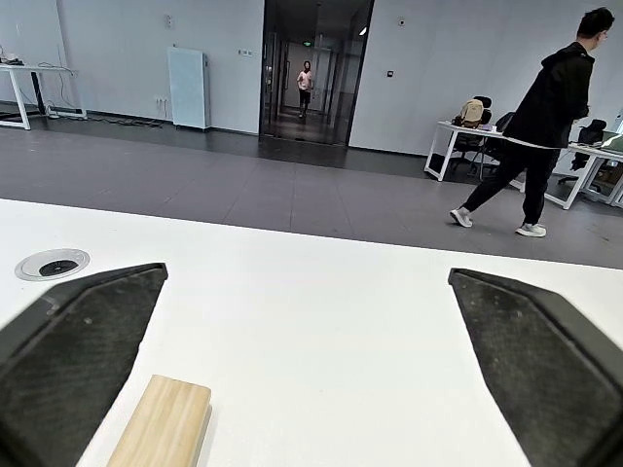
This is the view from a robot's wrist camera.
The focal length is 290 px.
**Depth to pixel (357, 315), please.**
11.2 in from the camera.

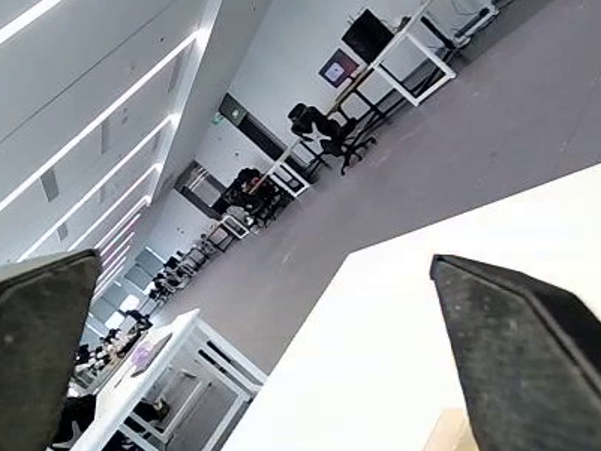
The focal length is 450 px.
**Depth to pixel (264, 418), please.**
25.8 in from the camera.

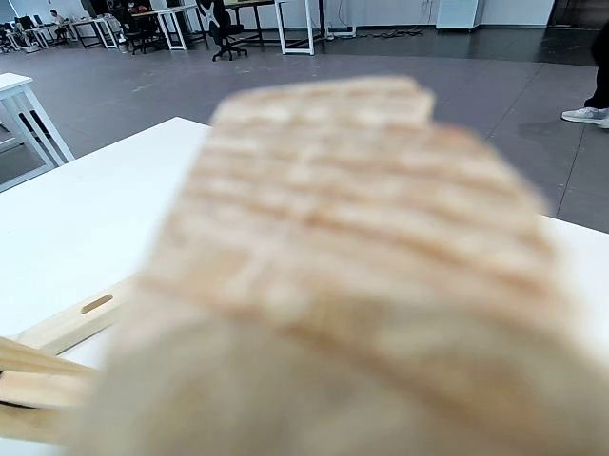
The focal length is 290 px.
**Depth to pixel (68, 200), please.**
17.9 in from the camera.

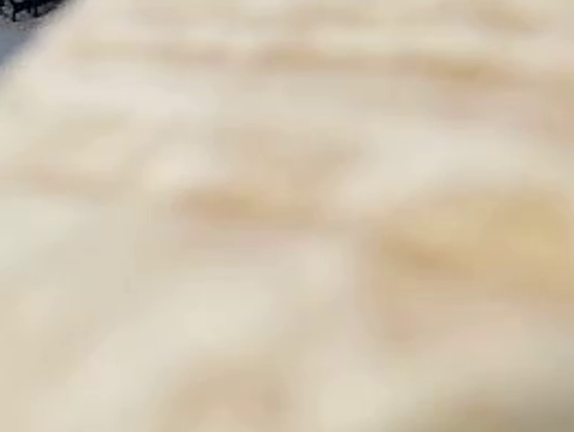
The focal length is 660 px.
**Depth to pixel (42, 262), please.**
3.0 in from the camera.

